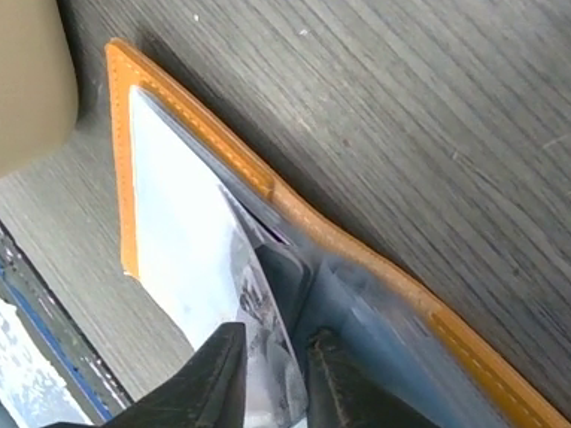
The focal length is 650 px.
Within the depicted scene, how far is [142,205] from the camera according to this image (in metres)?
0.187

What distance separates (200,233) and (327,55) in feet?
0.202

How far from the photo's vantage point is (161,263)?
19.3cm

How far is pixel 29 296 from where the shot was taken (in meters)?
0.401

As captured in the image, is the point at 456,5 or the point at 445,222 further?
the point at 445,222

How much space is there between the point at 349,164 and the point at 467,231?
27mm

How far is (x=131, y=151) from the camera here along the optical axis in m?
0.176

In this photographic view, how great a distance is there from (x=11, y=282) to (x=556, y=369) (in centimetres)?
38.1

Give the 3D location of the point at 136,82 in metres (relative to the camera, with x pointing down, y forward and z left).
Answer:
(-0.032, 0.161, 0.037)

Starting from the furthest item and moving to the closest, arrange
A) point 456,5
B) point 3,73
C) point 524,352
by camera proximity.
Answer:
point 3,73, point 524,352, point 456,5

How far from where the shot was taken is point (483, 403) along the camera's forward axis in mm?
119

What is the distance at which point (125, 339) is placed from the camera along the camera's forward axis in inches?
11.74

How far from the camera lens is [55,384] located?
46.6cm

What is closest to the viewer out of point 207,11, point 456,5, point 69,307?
point 456,5

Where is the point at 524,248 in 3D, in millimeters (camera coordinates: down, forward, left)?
(6, 106, -39)

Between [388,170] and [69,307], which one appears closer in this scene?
[388,170]

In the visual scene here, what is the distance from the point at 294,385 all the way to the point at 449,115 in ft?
0.232

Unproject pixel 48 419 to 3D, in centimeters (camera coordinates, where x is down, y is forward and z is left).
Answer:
(19.2, 58.8, 22.1)

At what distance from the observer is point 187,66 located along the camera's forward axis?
153 mm

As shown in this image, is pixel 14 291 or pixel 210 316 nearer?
pixel 210 316

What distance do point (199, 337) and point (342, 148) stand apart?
0.303 ft

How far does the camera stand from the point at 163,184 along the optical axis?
16.9 cm

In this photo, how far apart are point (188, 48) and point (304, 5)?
41mm
